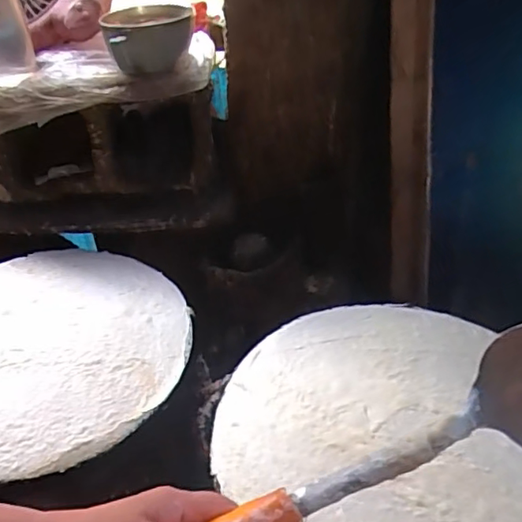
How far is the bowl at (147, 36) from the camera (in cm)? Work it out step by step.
Opposite edges: (100, 28), (194, 28)
Actual size ≈ 14.8 cm
Apparent size = 194 - 100 = 94 px
Focal length ≈ 550 px
Distance = focal length * actual size / apparent size = 550 * 14.8 / 94 = 86.6 cm
